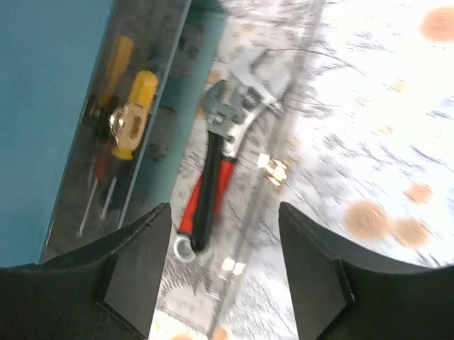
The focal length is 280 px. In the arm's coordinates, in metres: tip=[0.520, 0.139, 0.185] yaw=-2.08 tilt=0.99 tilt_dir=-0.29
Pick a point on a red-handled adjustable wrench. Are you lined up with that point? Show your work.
Red-handled adjustable wrench: at (229, 123)
Spot straight below the gripper: (275, 202)
Offset right in the image ≈ -0.044 m
Offset up in the image ≈ 0.085 m
Image right, in the arm's axes = (cos(yaw), sin(yaw)) = (cos(-2.08), sin(-2.08)) = (-0.487, -0.873)
Image up, in the arm's axes = (-sin(yaw), cos(yaw)) = (0.873, -0.487)
Move = offset right · image right + offset up · image up = -0.044 · (-0.487, -0.873) + 0.085 · (0.873, -0.487) = (0.096, -0.003) m
Goal = tip + move = (0.520, 0.139) + (0.096, -0.003) = (0.616, 0.136) m
Distance to move = √(0.096² + (-0.003)²) = 0.096 m
Lined up (within 0.02 m)? 0.096 ≥ 0.02, so no
